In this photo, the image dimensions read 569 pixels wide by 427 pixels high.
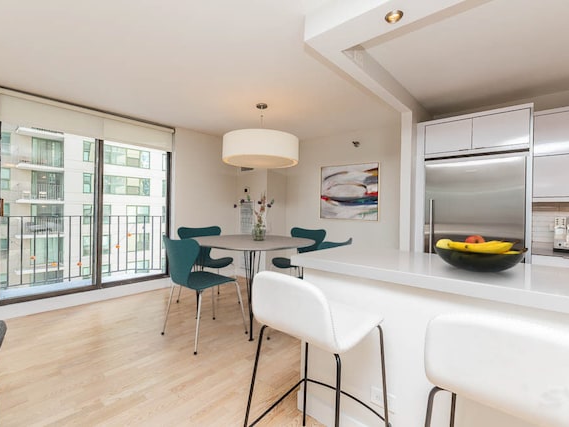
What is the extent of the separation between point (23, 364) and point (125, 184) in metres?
2.45

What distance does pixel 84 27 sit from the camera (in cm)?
190

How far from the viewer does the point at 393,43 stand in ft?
6.79

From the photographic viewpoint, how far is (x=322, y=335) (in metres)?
1.06

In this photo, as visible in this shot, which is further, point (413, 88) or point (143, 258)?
point (143, 258)

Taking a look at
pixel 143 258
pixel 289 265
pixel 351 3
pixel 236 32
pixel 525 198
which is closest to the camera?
pixel 351 3

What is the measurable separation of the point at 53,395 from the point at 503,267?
2480mm

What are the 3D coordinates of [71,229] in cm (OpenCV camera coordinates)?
(-263, 20, 360)

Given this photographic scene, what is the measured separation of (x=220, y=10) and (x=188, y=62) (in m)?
0.70

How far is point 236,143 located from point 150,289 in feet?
8.51

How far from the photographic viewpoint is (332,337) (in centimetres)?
105

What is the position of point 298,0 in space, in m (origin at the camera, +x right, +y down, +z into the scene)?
(0.08, -1.19, 1.65)

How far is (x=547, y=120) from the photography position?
8.60 feet

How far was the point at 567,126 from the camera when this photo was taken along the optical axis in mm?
2528

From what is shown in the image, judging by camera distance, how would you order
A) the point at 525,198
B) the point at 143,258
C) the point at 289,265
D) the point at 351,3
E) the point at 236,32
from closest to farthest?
1. the point at 351,3
2. the point at 236,32
3. the point at 525,198
4. the point at 289,265
5. the point at 143,258

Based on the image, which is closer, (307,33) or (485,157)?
(307,33)

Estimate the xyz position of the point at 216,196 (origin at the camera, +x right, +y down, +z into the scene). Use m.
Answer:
(-1.10, -0.27, 4.74)

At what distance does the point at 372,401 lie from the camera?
1.41 meters

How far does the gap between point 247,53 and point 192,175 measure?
2542 millimetres

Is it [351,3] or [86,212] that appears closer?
[351,3]

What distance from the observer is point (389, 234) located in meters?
3.96

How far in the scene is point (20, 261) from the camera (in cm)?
330

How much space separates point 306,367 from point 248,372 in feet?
2.10
